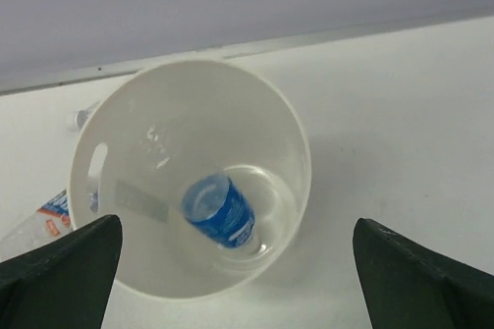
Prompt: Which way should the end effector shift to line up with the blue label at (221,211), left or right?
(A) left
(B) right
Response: A

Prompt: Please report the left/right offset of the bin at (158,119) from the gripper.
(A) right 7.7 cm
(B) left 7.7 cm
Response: B

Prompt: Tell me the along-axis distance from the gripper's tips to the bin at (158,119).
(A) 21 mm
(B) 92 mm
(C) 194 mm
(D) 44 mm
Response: C

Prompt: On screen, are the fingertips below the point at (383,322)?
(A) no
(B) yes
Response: A

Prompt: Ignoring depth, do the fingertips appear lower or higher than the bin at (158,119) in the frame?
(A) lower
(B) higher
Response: A

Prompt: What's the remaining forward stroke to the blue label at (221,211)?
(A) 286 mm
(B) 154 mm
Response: B

